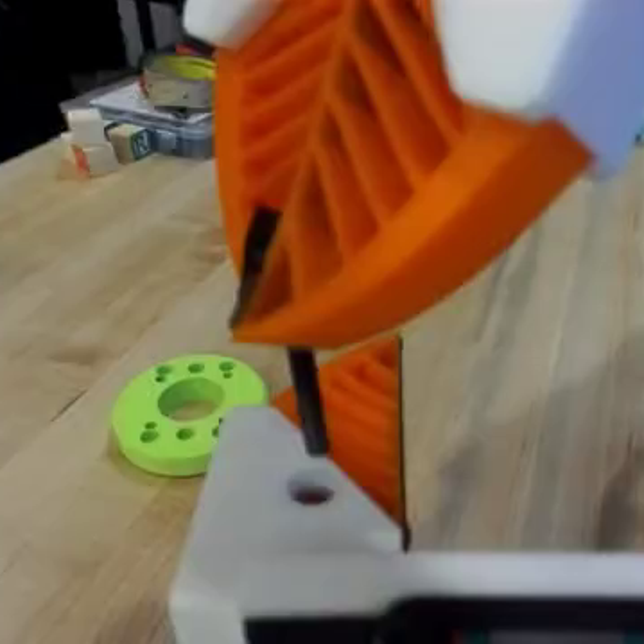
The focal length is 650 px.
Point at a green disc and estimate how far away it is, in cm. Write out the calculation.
Pixel: (176, 400)
Edges: (134, 464), (228, 358)
Size in the image = √((228 − 134)² + (464 − 358)²) = 142 px
Actual size ≈ 8.7 cm
Distance = focal length × actual size ÷ size in the image = 650 × 8.7 ÷ 142 = 39.8 cm
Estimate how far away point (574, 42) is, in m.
0.087
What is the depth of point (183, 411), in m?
0.396
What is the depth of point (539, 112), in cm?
9.0
